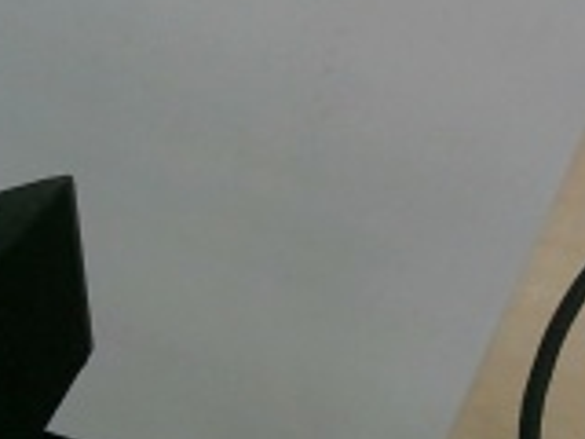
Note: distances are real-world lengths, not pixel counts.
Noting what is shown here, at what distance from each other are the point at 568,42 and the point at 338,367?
18.6 centimetres

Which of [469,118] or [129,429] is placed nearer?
[469,118]

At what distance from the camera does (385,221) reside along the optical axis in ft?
1.195

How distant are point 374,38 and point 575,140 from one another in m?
0.102

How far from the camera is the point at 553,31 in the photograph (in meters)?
0.332

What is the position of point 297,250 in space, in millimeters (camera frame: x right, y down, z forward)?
(4, 14, 372)

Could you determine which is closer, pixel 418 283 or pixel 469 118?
pixel 469 118

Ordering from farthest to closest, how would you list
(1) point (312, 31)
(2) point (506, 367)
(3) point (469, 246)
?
(2) point (506, 367) → (3) point (469, 246) → (1) point (312, 31)

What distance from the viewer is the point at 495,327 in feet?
1.236

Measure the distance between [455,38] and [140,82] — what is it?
0.139 m

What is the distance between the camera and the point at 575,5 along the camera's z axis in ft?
1.077

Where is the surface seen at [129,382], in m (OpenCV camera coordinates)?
(-0.077, 0.078, 0.399)

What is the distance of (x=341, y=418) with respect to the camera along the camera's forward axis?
0.397m

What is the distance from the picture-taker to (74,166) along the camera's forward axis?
0.367m

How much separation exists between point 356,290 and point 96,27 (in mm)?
166

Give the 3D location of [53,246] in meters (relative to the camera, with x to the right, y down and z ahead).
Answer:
(-0.026, 0.003, 0.090)

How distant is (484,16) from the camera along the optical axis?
33.3cm

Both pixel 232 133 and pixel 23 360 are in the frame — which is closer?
pixel 23 360

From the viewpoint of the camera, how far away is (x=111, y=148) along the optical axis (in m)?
0.363

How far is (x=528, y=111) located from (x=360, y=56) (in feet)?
0.259

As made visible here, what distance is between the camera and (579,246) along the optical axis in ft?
1.237

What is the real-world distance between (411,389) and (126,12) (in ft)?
0.721

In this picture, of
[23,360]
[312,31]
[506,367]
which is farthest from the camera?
[506,367]
